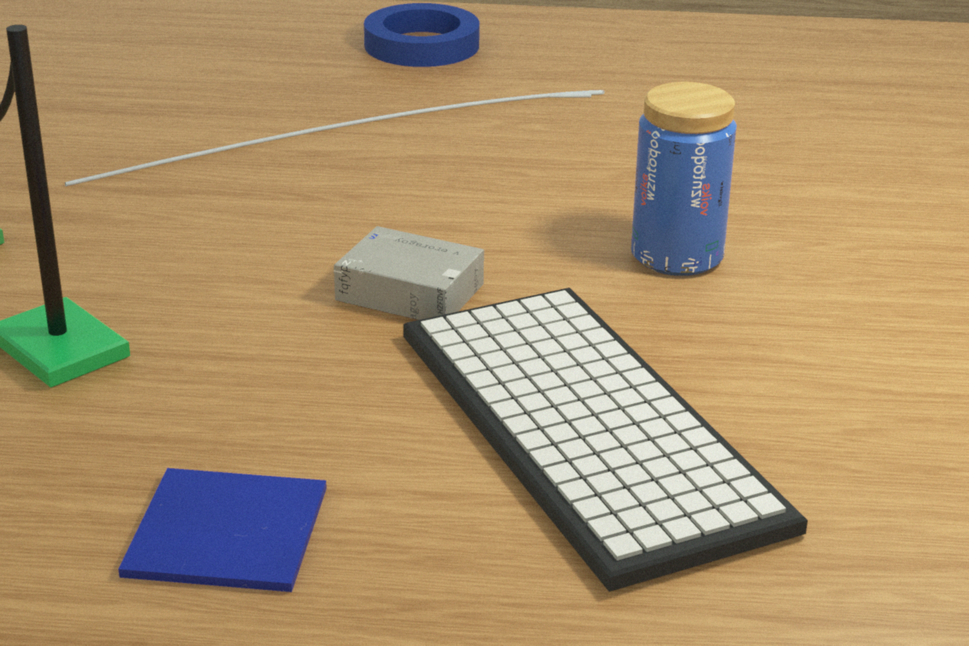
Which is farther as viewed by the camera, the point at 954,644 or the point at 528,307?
the point at 528,307

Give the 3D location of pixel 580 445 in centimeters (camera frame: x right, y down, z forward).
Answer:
(5.9, 7.5, 102.0)

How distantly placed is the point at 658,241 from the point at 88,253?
42.9 centimetres

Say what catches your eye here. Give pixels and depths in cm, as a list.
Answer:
- keyboard (601,439): 102.6 cm
- jar (683,178): 119.7 cm

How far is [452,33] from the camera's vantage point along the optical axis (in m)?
1.610

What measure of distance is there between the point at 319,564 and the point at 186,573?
7.4 centimetres

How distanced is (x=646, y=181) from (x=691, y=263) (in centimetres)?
7.1

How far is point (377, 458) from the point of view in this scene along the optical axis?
1.036 meters

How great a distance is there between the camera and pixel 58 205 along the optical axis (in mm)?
1334

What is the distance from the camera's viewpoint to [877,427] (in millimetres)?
1072

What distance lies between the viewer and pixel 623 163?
4.641ft

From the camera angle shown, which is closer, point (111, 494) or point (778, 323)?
point (111, 494)

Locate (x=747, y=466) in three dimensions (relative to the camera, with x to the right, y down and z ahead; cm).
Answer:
(15.9, 8.7, 100.8)

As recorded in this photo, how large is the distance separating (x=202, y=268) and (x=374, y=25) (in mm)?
469

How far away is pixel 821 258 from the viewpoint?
1271 millimetres

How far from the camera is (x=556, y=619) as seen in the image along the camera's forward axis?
90.6 cm

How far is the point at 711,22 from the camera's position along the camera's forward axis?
67.53 inches

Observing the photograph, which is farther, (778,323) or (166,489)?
(778,323)
